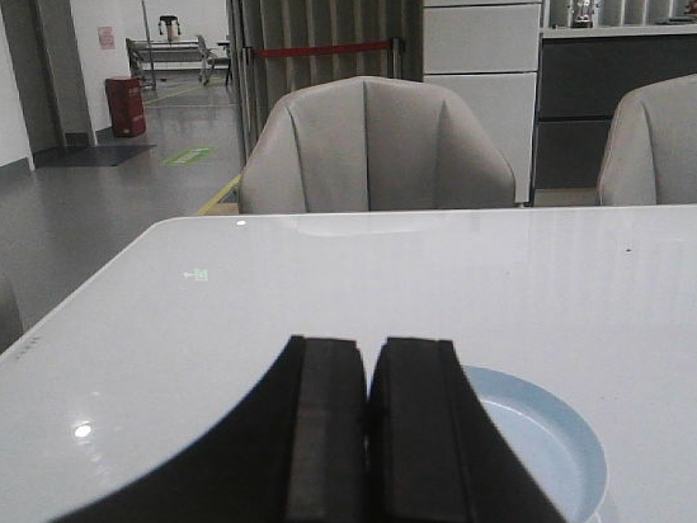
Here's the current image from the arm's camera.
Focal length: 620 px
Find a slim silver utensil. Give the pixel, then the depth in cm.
no slim silver utensil in this image
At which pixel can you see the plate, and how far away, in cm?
(561,442), 41.2 cm
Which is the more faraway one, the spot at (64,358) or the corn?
can't see any corn
